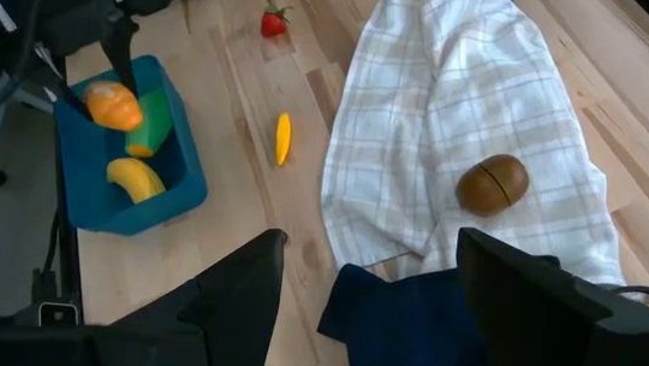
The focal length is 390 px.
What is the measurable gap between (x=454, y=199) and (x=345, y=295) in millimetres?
142

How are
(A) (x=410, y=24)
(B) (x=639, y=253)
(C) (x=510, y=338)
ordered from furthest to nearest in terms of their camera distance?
(A) (x=410, y=24) → (B) (x=639, y=253) → (C) (x=510, y=338)

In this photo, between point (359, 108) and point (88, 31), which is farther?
point (359, 108)

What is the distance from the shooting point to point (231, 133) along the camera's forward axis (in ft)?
1.572

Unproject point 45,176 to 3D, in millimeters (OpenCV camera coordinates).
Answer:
(-1104, -27, 1563)

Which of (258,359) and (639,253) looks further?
(639,253)

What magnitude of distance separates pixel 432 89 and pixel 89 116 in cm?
36.2

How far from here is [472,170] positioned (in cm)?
36.5

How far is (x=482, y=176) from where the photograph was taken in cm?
35.4

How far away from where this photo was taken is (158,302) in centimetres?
6.6

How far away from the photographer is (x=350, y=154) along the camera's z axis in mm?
439

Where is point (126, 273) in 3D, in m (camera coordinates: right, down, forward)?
(-0.215, 0.099, 0.430)

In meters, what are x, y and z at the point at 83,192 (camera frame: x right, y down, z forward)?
(-0.256, 0.009, 0.421)

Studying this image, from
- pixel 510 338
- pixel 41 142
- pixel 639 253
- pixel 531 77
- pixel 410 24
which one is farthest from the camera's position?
pixel 41 142

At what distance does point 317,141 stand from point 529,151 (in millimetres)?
227

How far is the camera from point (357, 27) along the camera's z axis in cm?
51.2

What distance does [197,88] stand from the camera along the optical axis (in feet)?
1.689

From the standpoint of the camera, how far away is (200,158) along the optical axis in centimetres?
47.3

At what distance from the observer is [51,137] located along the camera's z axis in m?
1.632

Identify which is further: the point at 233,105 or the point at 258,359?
the point at 233,105

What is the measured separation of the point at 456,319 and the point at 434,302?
0.022 meters

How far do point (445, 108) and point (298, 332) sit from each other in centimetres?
28.0

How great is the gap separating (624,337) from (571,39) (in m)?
0.516
